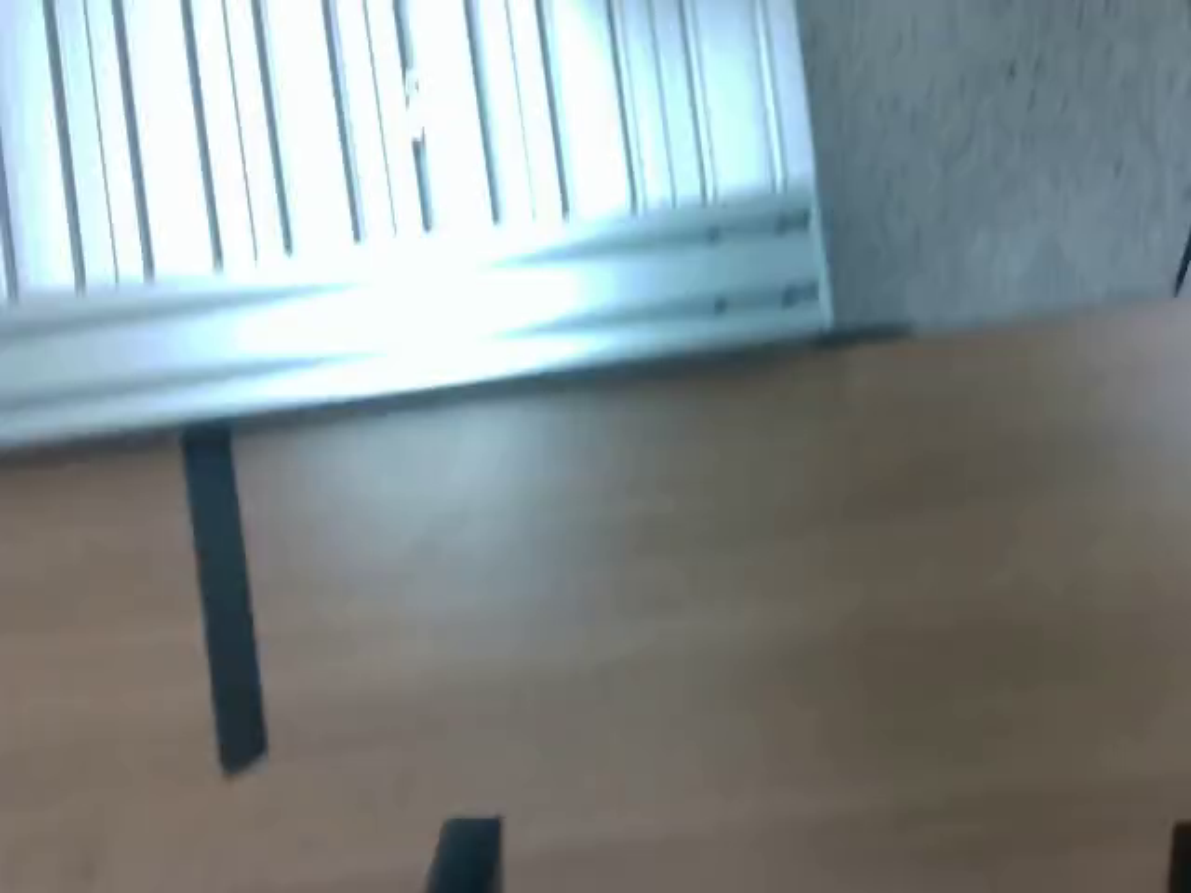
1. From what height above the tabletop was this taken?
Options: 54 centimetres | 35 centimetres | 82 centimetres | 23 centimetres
54 centimetres
